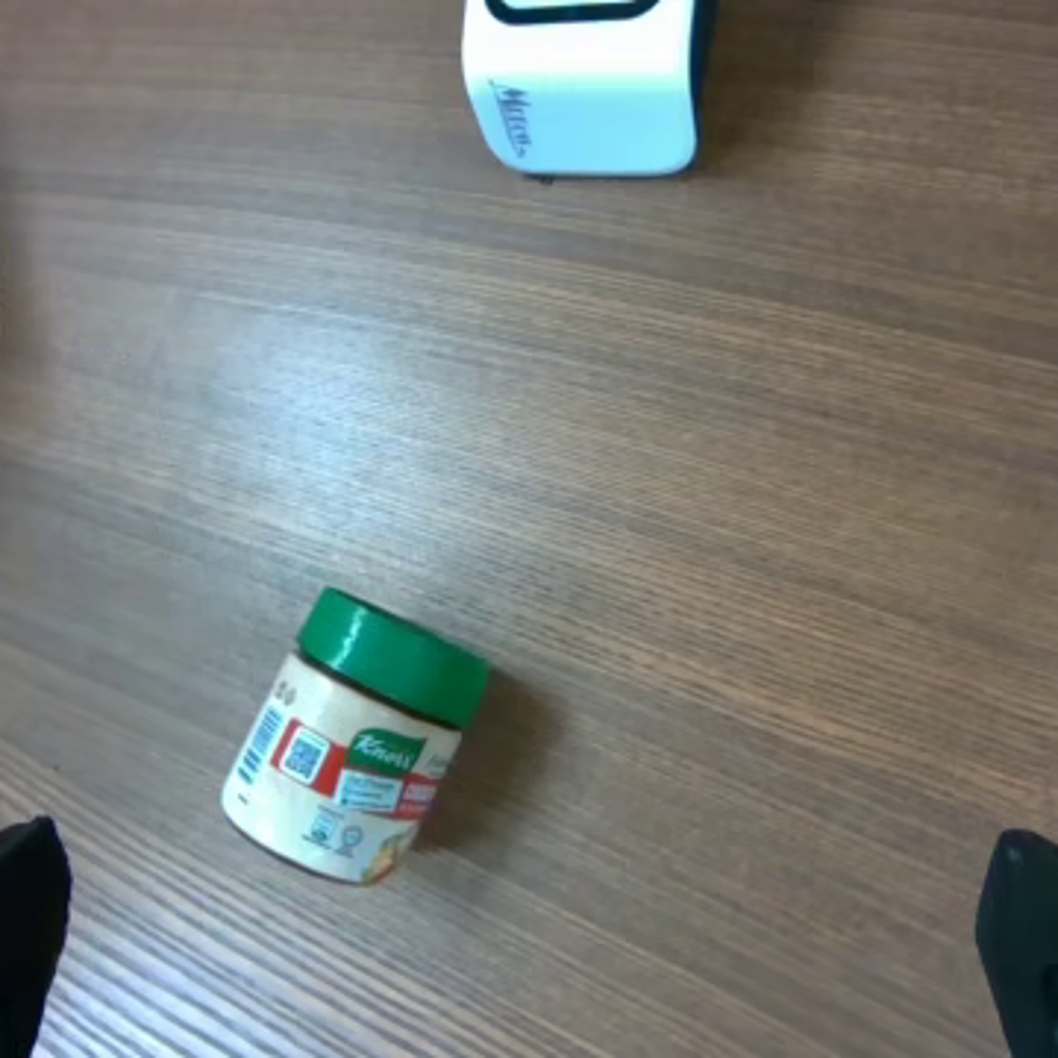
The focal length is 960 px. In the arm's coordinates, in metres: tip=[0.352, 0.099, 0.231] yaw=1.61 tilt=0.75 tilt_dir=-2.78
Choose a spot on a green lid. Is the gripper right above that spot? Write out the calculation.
Green lid: at (360, 642)
Spot straight below the gripper: (728, 822)
Error right in the image ≈ -0.107 m
Error up in the image ≈ 0.054 m
Image right, in the arm's axes = (cos(yaw), sin(yaw)) = (cos(1.61), sin(1.61)) = (-0.039, 0.999)
Image up, in the arm's axes = (-sin(yaw), cos(yaw)) = (-0.999, -0.039)
Move = error right × image right + error up × image up = -0.107 × (-0.039, 0.999) + 0.054 × (-0.999, -0.039) = (-0.050, -0.109) m
Goal = tip + move = (0.352, 0.099) + (-0.050, -0.109) = (0.302, -0.010) m
Length of the move = √((-0.050)² + (-0.109)²) = 0.120 m
Lined up (within 0.02 m)? 0.120 ≥ 0.02, so no
